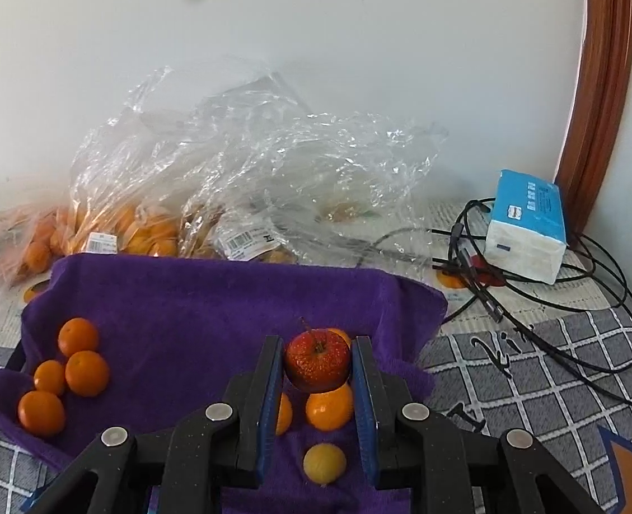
Input: Tell me how far it is between the surface at (424,316) and the surface at (469,322). Reply in plain English.
Output: Close to 4.7 centimeters.
Input: Is it the surface at (464,82) or the surface at (469,322) that's farther from the camera? Reply in plain English.
Output: The surface at (464,82), by depth.
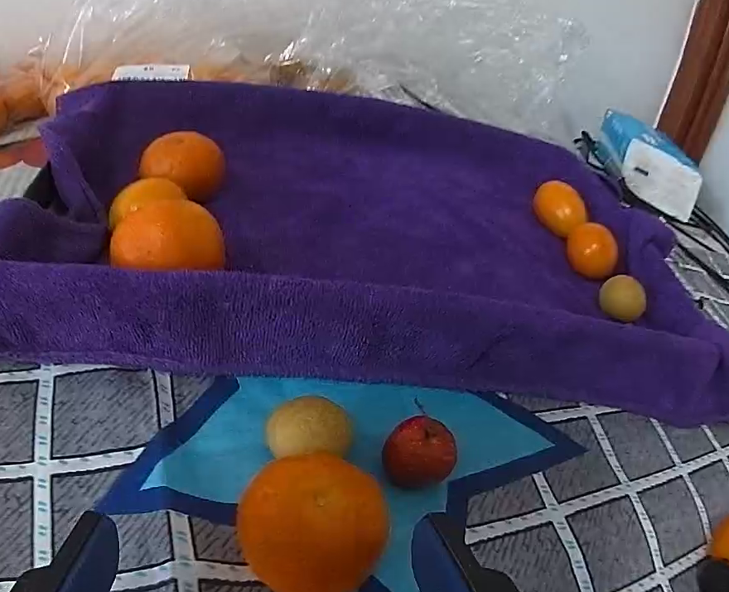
Input: Tell me how far it is between the surface at (243,235) and the surface at (50,466). Reply in plain English.
Output: Close to 13.4 centimeters.
Input: Is it the surface at (642,284) or the surface at (105,217) that's farther from the camera? Reply in plain English.
Output: The surface at (642,284), by depth.
